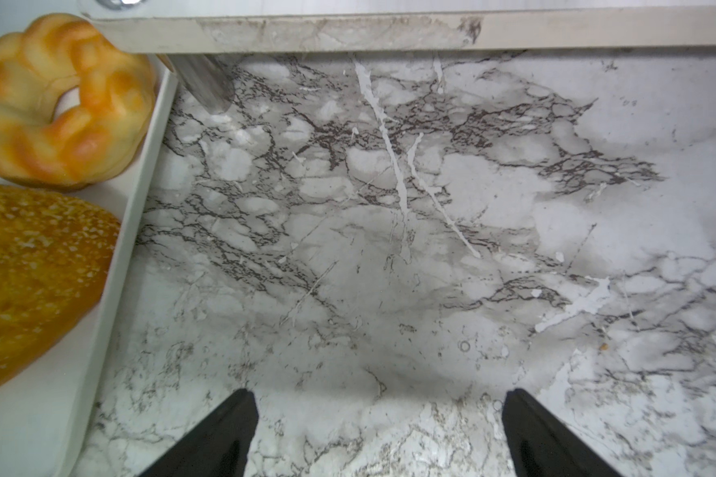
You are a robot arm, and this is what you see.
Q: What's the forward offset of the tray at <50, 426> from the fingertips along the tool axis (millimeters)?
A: Estimated 25 mm.
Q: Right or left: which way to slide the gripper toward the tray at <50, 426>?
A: Easy: left.
